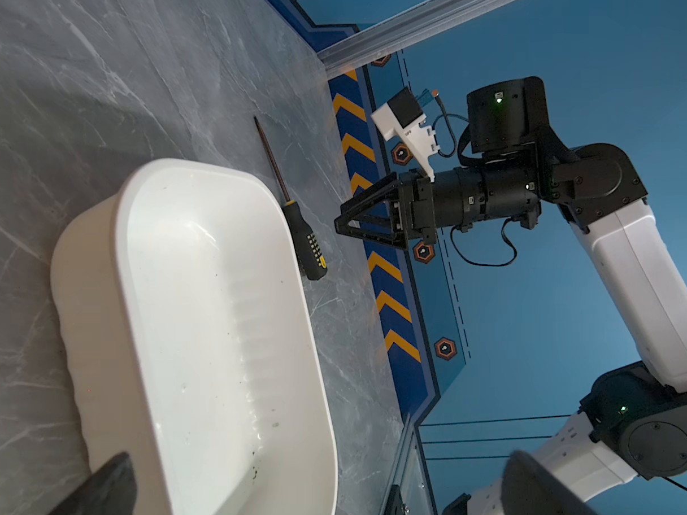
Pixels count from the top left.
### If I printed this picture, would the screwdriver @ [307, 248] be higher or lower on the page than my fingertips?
The screwdriver @ [307, 248] is higher in the picture.

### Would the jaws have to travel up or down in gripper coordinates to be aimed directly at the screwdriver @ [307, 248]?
It's down.

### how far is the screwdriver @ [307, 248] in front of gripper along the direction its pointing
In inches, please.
13.7 inches from the fingertips.

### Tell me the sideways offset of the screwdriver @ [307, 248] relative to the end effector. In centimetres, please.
1.6 centimetres to the left, approximately.

